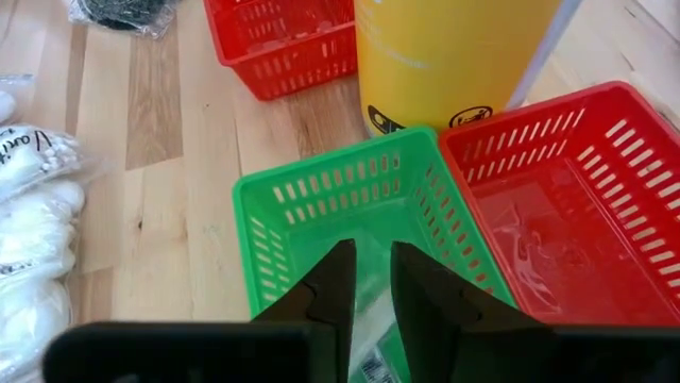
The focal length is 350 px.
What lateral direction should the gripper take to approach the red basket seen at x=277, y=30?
Left
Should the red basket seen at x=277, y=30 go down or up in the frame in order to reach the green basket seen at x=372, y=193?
Down
